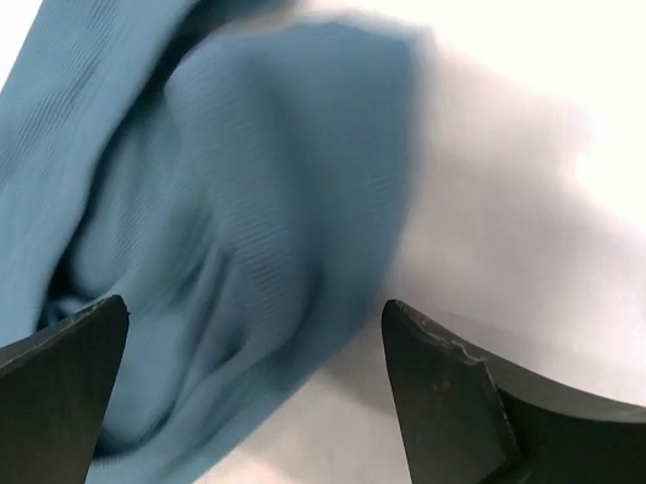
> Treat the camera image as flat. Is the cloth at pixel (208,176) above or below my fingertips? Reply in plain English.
In the camera image, the cloth at pixel (208,176) is above the fingertips.
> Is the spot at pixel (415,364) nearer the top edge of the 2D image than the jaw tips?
No.
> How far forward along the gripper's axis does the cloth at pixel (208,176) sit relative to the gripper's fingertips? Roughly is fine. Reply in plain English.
That'd be 35 mm.
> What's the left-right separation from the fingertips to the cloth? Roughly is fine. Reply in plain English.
15 mm left, roughly.
